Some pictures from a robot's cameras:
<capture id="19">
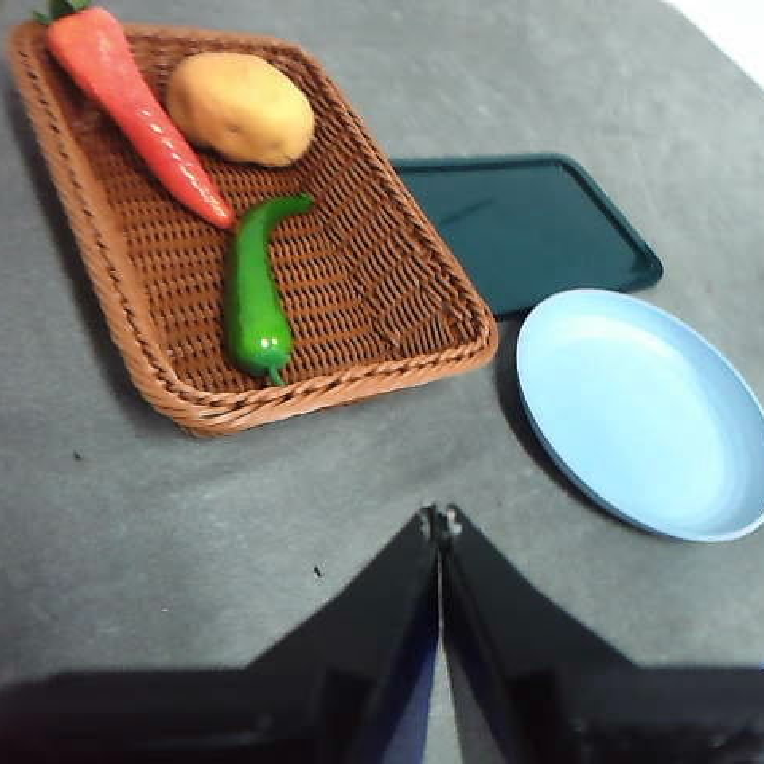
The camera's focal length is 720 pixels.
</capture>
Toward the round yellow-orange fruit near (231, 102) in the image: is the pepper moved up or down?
up
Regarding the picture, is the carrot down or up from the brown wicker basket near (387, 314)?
up
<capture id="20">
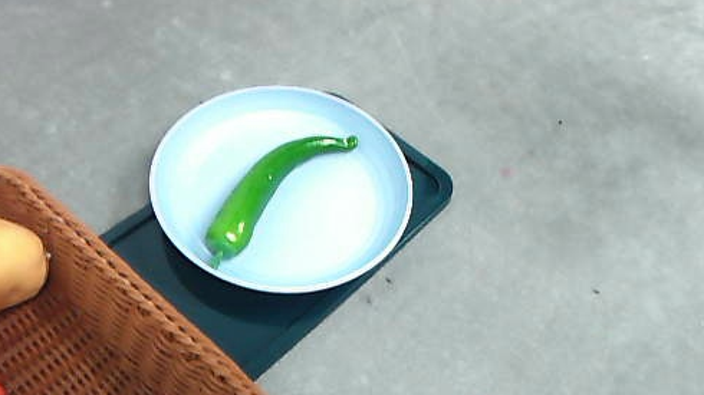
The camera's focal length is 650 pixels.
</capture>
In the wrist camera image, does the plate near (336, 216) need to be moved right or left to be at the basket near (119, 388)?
left
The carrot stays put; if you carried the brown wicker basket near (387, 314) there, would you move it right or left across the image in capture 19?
left
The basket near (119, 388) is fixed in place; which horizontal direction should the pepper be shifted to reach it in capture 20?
left
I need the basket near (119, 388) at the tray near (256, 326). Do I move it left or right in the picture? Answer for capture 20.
right
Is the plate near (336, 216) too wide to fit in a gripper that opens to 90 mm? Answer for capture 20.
yep
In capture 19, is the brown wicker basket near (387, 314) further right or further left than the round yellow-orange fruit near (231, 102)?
right
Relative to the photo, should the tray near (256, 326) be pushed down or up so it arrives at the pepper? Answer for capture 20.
up
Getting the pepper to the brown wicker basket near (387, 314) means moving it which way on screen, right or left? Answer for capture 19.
right
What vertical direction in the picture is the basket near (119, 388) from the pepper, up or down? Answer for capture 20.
down
